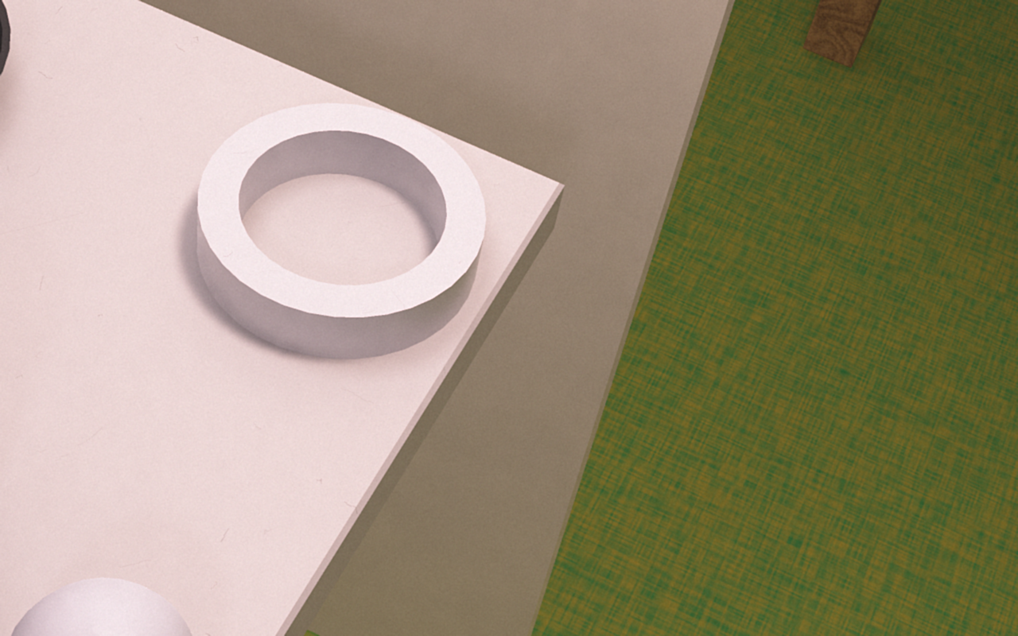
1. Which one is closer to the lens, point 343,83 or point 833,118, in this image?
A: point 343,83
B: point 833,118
A
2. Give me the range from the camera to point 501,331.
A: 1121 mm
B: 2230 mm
A
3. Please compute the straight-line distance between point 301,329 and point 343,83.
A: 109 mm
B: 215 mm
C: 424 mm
C
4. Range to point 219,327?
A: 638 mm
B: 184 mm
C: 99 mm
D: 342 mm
A
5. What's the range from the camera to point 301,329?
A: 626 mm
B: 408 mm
A
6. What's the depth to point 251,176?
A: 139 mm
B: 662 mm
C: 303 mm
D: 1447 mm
B
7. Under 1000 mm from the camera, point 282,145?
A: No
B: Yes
B
